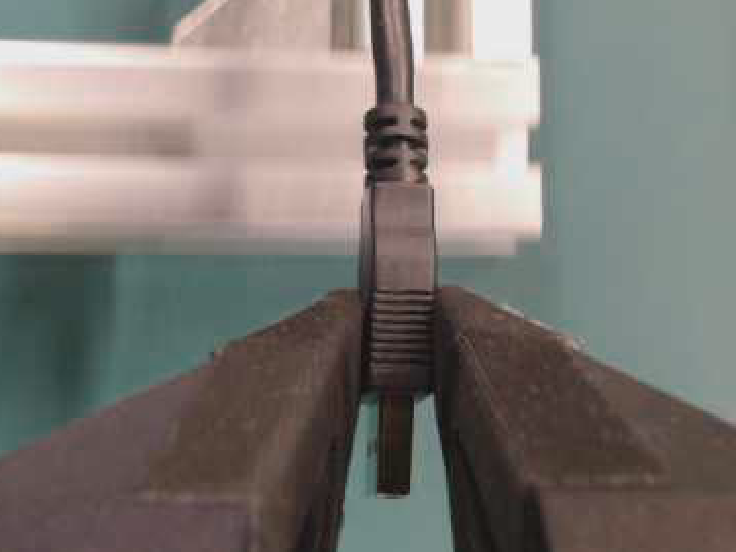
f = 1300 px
At what distance from the camera does pixel (37, 544) appear in centimetres? A rough figure will do.
7
what depth is pixel (121, 267) at
(Unit: centimetres) A rough figure will do.
23
what is distance of pixel (651, 534) to the camera
(Unit: centimetres) A rough figure will do.
8
Please identify which of pixel (402, 412) and pixel (11, 280) is nearest the camera.
pixel (402, 412)
